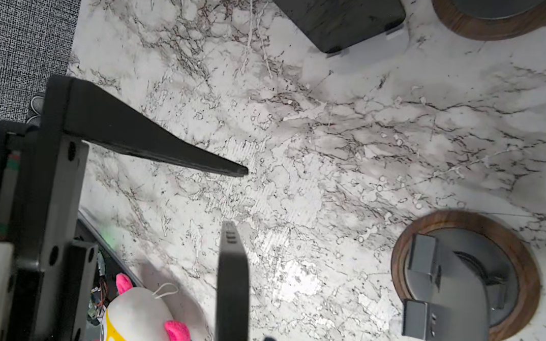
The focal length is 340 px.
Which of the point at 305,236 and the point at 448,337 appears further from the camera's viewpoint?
the point at 305,236

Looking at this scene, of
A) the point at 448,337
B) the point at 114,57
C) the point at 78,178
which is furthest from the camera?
the point at 114,57

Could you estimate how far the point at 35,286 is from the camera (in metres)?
0.12

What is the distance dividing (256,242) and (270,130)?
118 millimetres

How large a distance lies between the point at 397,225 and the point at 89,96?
0.890 feet

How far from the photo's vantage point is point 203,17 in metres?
0.43

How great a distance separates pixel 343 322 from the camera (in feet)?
1.11

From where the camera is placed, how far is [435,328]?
229 mm

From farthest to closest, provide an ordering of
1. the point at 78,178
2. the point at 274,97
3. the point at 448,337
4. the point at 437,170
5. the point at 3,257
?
the point at 274,97, the point at 437,170, the point at 448,337, the point at 78,178, the point at 3,257

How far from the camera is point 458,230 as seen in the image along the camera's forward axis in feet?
0.94

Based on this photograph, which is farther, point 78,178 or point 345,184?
point 345,184

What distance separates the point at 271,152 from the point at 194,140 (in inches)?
4.53

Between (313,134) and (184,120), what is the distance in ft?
0.60

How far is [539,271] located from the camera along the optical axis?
0.891ft

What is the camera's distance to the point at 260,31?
15.12 inches

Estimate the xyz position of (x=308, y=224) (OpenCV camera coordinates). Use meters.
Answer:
(0.032, 0.051, 0.357)

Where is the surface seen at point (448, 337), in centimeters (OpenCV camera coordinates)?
(9.2, 8.5, 20.3)

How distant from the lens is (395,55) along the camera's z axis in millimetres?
310

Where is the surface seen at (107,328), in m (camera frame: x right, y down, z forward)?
(-0.209, 0.186, 0.403)

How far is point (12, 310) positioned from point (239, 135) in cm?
29.8

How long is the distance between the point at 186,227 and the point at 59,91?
344 mm

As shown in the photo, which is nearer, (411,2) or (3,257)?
(3,257)

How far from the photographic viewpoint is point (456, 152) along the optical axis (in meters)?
0.29
